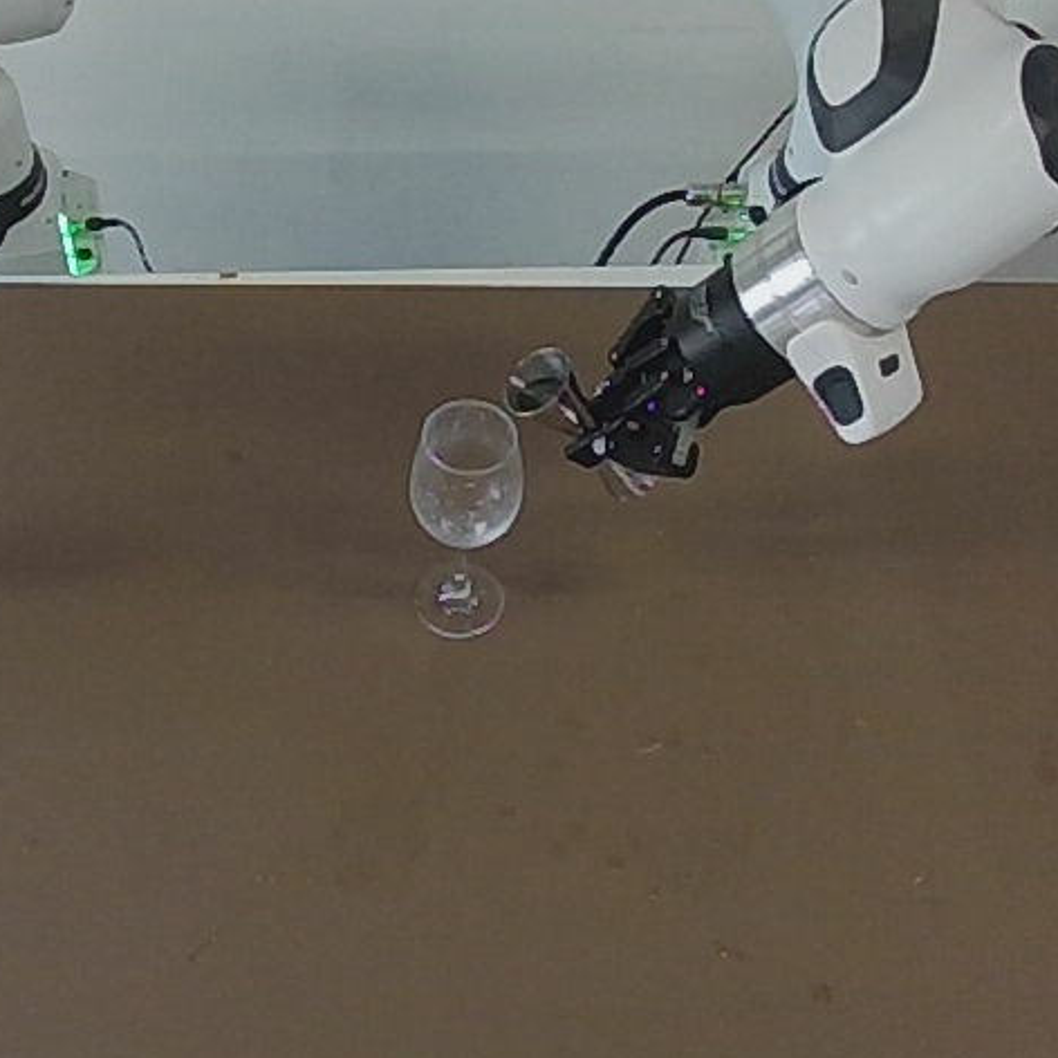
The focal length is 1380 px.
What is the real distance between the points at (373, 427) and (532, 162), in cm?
90.7
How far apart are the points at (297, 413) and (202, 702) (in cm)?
28.5
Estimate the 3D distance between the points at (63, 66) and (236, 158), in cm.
25.3
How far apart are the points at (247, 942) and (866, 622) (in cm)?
51.6
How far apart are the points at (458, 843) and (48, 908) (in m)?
0.274
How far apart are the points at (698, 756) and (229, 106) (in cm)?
120.7
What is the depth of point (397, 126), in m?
1.854
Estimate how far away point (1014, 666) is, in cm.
102.0
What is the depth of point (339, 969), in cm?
88.3
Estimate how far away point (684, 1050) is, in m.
0.858
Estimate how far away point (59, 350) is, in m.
1.197
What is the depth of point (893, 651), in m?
1.029
